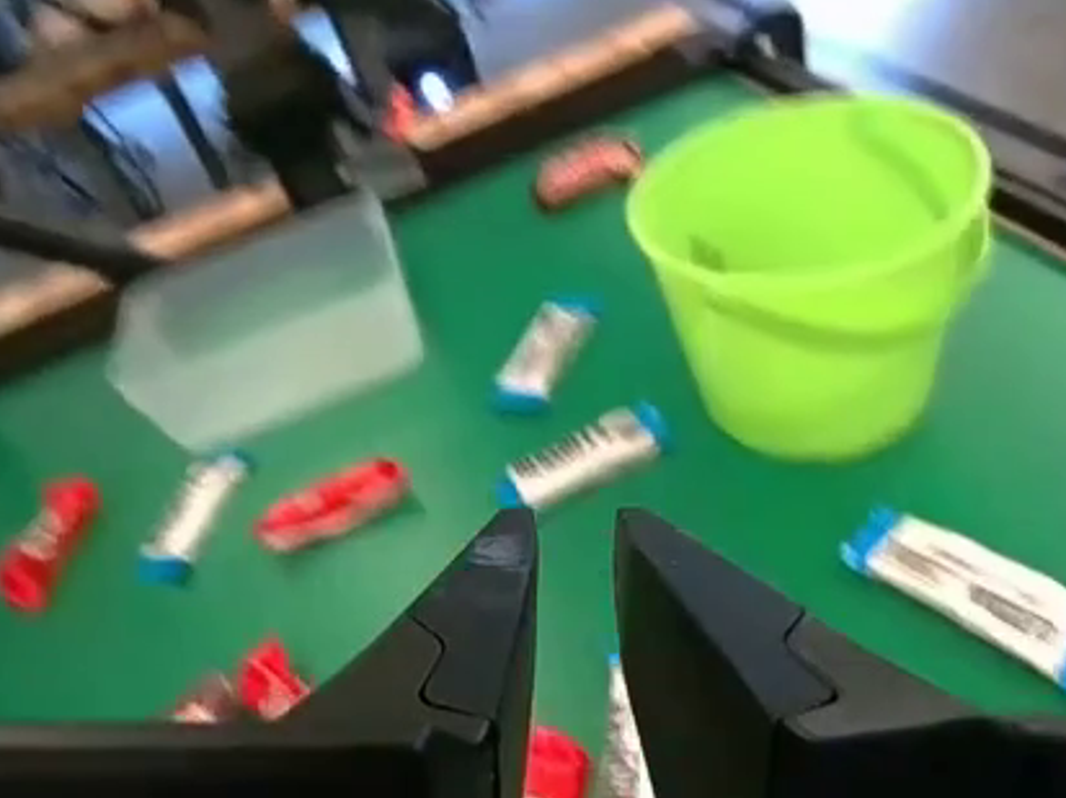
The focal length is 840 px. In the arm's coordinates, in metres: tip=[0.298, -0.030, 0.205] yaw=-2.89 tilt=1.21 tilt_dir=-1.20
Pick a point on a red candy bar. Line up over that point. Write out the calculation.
Red candy bar: at (558, 763)
Going straight down, the gripper lands: below the picture
Offset right in the picture ~ -0.056 m
Offset up in the picture ~ 0.072 m
Picture right, in the arm's axes = (cos(yaw), sin(yaw)) = (cos(-2.89), sin(-2.89)) = (-0.969, -0.249)
Picture up, in the arm's axes = (-sin(yaw), cos(yaw)) = (0.249, -0.969)
Move = offset right * picture right + offset up * picture up = -0.056 * (-0.969, -0.249) + 0.072 * (0.249, -0.969) = (0.072, -0.056) m
New position = tip + move = (0.298, -0.030) + (0.072, -0.056) = (0.370, -0.086) m
Length of the move = sqrt(0.072**2 + (-0.056)**2) = 0.091 m
Lined up before the move (within 0.02 m)? 0.091 >= 0.02, so no
